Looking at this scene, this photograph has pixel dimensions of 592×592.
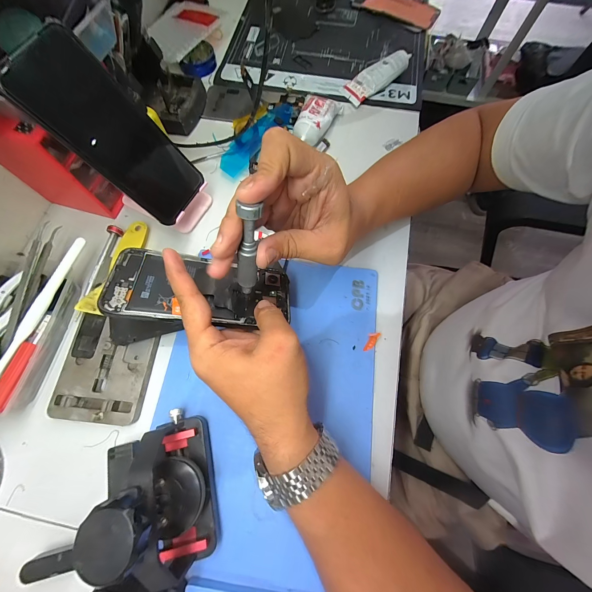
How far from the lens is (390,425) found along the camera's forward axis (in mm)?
283

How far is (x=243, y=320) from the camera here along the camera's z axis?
0.242m

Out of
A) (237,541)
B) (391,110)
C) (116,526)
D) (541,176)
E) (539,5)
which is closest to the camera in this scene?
(116,526)

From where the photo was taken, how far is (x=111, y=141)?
25.3 centimetres

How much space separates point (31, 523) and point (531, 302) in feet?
1.839

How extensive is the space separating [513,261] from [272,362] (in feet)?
4.911

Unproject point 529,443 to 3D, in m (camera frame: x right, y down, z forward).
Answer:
(0.213, 0.135, 0.244)

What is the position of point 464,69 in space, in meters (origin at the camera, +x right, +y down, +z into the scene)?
(0.646, -0.865, 1.020)

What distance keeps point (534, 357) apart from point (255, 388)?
11.39 inches

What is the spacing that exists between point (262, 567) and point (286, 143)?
0.342 meters

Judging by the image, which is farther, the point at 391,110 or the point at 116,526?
the point at 391,110

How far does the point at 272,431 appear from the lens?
7.33 inches

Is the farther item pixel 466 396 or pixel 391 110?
pixel 391 110

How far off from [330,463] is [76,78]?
37.6 centimetres

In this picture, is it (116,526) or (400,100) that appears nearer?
(116,526)

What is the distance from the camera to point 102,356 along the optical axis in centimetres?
28.3

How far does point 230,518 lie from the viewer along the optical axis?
0.802ft

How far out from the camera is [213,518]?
9.09 inches

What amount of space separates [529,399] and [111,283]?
1.324 ft

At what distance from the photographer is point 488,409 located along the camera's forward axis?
27.5cm

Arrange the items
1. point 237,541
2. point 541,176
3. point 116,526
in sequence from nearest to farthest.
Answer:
point 116,526, point 237,541, point 541,176

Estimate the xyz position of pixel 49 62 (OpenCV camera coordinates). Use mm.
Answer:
(-198, -188, 214)

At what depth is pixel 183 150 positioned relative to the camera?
15.26 inches
